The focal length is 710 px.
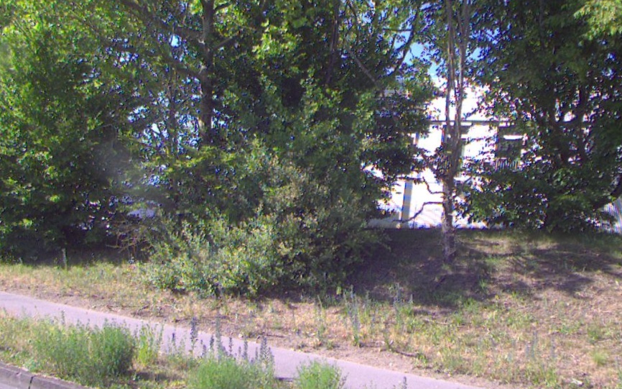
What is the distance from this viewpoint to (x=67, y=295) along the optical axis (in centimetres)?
1309

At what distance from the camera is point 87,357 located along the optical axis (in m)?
6.80

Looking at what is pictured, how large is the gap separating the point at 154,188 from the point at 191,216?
2.89 ft

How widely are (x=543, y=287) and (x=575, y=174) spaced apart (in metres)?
3.16

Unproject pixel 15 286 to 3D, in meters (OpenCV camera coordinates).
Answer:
(-5.90, 1.76, 13.85)

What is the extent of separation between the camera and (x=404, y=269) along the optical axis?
13037 mm

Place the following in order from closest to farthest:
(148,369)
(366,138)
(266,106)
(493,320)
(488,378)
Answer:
(148,369), (488,378), (493,320), (266,106), (366,138)

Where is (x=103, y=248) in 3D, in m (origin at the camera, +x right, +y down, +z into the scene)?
(-4.75, 1.19, 16.03)

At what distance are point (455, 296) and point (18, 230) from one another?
9.83m

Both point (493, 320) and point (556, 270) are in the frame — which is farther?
point (556, 270)

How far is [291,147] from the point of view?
12.9m

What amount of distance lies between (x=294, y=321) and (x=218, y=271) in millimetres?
2134

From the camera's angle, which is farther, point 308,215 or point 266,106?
point 266,106

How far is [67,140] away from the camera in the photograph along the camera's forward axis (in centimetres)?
1472

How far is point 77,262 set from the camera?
1561 cm

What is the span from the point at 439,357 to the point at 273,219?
4.03 meters

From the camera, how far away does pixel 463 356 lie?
9786 mm

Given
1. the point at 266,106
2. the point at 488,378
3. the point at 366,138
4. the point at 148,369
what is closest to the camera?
the point at 148,369

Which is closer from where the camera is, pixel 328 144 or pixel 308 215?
pixel 308 215

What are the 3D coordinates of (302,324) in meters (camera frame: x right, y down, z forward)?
(-0.14, 2.00, 11.18)

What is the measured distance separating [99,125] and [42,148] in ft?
4.31

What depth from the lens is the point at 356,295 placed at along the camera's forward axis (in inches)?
487

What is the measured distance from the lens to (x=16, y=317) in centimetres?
1011
